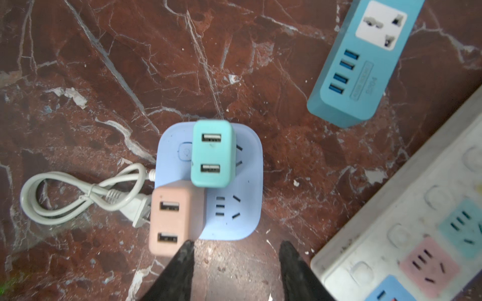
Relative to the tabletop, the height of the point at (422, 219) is 0.030m.
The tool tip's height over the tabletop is 0.085m.
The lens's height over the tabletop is 0.182m.
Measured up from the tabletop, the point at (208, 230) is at 0.031m.
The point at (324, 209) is 0.000m above the tabletop.
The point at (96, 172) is 0.000m above the tabletop.
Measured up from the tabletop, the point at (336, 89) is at 0.028m.
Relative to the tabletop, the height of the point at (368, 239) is 0.030m.
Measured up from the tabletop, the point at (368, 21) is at 0.027m.
